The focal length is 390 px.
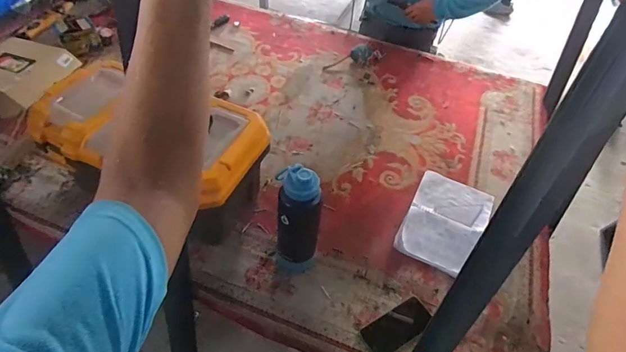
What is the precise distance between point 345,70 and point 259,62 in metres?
0.323

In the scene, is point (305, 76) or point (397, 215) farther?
point (305, 76)

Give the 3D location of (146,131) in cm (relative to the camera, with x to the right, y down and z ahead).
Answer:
(-14.7, -4.0, 34.9)

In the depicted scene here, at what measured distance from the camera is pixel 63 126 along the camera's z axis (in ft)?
2.872

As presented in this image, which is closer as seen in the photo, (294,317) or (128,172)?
(128,172)

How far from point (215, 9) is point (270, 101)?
599 mm

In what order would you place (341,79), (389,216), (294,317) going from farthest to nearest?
(341,79), (389,216), (294,317)

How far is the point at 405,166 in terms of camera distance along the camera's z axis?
1181 mm

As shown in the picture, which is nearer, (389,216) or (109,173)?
(109,173)

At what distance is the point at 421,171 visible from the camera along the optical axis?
3.827 feet

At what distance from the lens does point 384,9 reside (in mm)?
1550

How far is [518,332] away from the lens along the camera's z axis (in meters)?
0.868

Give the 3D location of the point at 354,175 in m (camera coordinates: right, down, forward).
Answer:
(0.123, -0.002, 1.152)

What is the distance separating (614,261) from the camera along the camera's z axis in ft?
1.081

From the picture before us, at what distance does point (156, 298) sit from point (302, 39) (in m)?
1.418

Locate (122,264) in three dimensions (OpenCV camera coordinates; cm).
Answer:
(-13.8, 6.4, 28.4)

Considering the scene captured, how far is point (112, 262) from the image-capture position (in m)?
0.280

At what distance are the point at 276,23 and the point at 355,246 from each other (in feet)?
3.460

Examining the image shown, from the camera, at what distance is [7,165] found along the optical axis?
1108mm

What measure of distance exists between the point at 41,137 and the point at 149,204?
0.772 m

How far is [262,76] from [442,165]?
698 mm

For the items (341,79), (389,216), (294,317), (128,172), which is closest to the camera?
(128,172)

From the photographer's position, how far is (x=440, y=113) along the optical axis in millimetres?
1346
